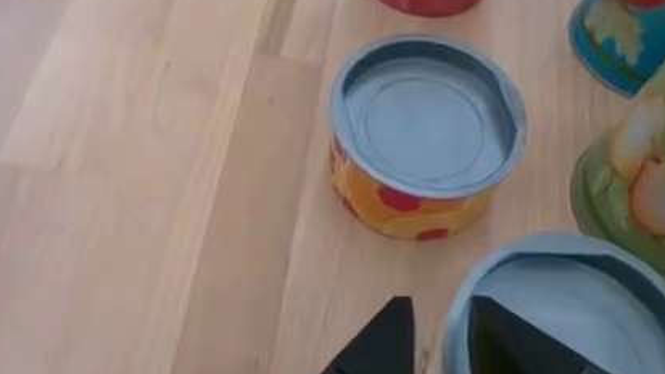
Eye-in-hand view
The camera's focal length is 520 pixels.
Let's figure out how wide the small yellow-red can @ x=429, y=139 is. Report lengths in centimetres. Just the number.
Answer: 6.3
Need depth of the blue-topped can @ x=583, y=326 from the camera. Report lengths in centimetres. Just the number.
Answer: 12.8
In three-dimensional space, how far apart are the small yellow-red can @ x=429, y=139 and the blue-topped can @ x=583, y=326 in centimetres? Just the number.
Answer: 7.7
